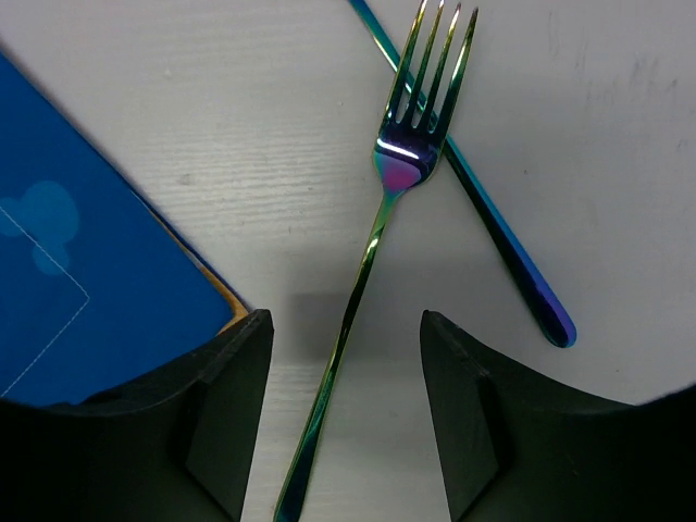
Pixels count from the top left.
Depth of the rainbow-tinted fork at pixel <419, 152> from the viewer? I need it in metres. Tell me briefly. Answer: It's roughly 0.151 m from the lens.
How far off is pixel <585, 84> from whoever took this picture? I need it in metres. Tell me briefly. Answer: The camera is 0.151 m from pixel <585, 84>.
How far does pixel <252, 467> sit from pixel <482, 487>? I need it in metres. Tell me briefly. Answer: Close to 0.126 m.
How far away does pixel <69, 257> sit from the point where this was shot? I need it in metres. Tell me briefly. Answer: 0.166 m from the camera.
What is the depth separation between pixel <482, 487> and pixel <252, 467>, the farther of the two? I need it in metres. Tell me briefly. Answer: 0.099 m, approximately.
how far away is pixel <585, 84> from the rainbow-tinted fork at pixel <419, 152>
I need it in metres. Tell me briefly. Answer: It comes to 0.064 m.
